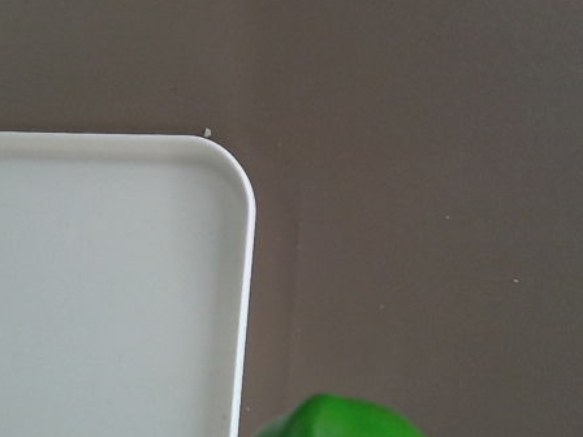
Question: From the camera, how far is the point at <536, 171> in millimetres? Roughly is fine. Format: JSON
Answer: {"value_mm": 239}

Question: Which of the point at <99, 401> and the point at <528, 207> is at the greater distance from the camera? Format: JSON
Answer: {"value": "point at <99, 401>"}

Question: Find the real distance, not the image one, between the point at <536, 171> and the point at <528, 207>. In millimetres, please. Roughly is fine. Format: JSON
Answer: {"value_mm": 15}

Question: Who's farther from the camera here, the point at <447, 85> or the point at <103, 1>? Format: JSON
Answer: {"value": "point at <103, 1>"}

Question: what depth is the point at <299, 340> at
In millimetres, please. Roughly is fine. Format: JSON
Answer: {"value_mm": 262}

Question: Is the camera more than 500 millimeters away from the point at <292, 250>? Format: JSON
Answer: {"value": false}

